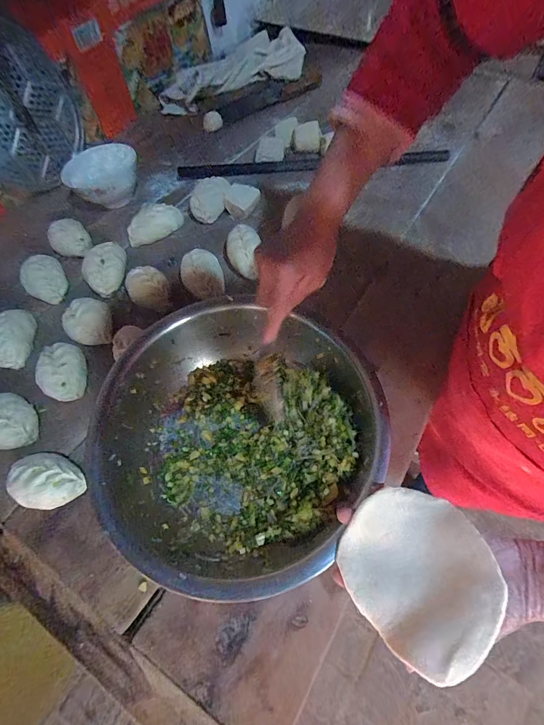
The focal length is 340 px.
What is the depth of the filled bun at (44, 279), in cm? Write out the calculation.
Edges: (45, 254), (45, 303)
Real size ≈ 8.6 cm
Size in the image = 303 - 254 = 49 px
Distance from the camera = focal length * real size / size in the image = 340 * 8.6 / 49 = 59.7 cm
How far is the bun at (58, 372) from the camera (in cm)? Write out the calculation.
Edges: (61, 342), (61, 402)
Real size ≈ 9.1 cm
Size in the image = 402 - 342 = 60 px
Distance from the camera = focal length * real size / size in the image = 340 * 9.1 / 60 = 51.6 cm
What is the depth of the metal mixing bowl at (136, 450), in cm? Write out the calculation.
Edges: (231, 298), (231, 604)
Real size ≈ 38.8 cm
Size in the image = 604 - 298 = 306 px
Distance from the camera = focal length * real size / size in the image = 340 * 38.8 / 306 = 43.1 cm
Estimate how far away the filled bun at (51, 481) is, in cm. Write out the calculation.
Edges: (5, 483), (86, 483)
Real size ≈ 10.5 cm
Size in the image = 86 - 5 = 81 px
Distance from the camera = focal length * real size / size in the image = 340 * 10.5 / 81 = 44.1 cm
